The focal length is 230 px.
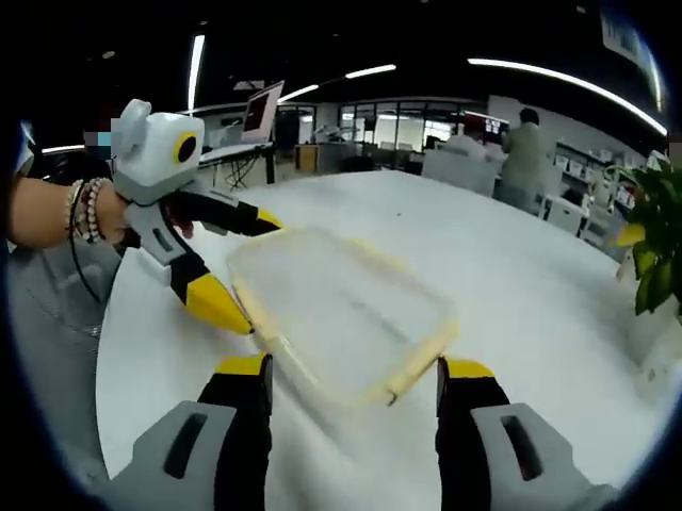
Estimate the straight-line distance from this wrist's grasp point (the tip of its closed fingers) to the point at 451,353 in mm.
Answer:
101

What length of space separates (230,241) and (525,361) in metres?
0.451

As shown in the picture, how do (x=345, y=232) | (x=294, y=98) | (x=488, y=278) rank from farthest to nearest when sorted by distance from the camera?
(x=294, y=98) > (x=345, y=232) > (x=488, y=278)

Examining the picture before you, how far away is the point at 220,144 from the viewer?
181.86 inches

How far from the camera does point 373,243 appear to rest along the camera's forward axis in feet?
1.193

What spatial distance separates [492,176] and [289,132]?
5.435 m

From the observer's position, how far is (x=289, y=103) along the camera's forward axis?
4.953 metres

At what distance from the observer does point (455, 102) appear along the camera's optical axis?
13.285 ft

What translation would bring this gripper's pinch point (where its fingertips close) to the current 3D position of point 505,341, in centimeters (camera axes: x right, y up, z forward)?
(15.3, -3.2, 5.9)

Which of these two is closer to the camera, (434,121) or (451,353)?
(451,353)

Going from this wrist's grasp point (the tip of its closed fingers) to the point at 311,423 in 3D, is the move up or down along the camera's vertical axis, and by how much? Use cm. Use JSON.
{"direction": "down", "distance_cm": 5.9}

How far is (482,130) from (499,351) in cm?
325.7

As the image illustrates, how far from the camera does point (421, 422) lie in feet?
0.411

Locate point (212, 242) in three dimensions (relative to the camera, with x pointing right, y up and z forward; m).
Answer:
(-0.245, 0.030, 0.348)

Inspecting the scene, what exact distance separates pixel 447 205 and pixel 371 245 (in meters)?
0.373

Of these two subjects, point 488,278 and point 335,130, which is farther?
point 335,130

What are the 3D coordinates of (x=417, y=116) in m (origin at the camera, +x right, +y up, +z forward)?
(1.674, 3.577, 4.658)

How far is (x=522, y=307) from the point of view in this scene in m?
0.231

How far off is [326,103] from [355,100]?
0.814 metres

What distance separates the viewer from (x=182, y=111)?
396.8 cm

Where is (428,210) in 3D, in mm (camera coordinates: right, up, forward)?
(203, 126, 549)

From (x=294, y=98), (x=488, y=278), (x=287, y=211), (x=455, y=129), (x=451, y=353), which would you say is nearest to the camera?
(x=451, y=353)

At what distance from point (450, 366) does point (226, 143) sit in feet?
21.128

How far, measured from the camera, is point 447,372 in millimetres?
85

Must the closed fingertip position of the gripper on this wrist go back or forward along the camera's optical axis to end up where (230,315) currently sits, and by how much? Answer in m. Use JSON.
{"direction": "back", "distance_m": 0.022}

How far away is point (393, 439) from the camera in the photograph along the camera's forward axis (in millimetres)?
115
